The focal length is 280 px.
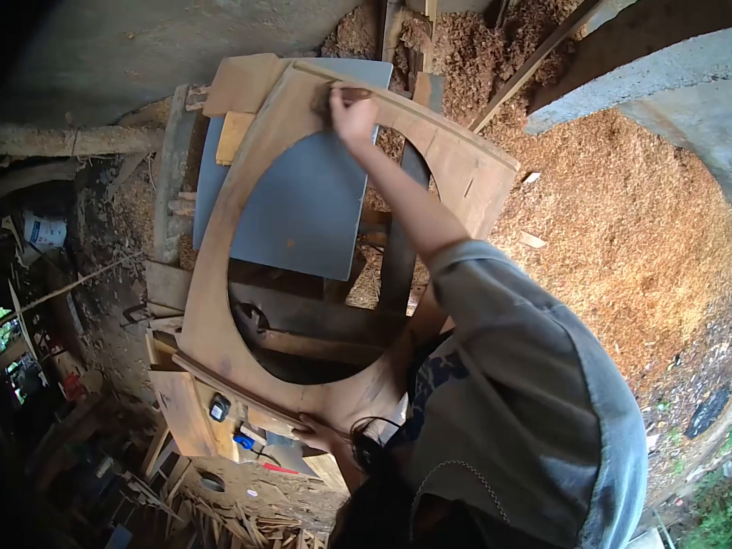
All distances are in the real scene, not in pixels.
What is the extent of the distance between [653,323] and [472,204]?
178.8 centimetres

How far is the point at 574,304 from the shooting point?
1141mm

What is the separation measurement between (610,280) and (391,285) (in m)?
1.286

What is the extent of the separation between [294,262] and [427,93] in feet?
1.428

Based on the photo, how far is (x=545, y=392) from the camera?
0.459 ft

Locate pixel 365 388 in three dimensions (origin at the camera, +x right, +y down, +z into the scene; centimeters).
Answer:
(-0.4, 23.6, 55.8)

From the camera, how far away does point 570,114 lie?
504mm

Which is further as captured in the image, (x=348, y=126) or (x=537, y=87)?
(x=537, y=87)

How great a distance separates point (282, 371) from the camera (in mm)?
559

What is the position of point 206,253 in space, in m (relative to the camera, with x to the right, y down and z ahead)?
(-0.325, -0.044, 0.510)

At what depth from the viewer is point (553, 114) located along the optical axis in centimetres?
55.5

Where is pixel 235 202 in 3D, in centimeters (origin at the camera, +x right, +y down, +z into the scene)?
(-25.5, -13.8, 49.4)

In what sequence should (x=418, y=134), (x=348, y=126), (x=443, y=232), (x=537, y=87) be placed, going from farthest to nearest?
(x=537, y=87) > (x=418, y=134) > (x=348, y=126) > (x=443, y=232)

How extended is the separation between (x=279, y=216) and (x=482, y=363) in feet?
1.486

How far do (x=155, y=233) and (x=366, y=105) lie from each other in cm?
65.2

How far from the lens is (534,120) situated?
0.650m

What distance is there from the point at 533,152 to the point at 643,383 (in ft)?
6.301

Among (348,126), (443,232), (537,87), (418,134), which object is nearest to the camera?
(443,232)

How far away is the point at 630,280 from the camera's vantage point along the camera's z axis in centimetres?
103.9

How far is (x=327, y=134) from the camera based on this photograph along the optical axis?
0.487 m

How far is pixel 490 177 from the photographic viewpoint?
0.491 metres

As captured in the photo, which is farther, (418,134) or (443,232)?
(418,134)
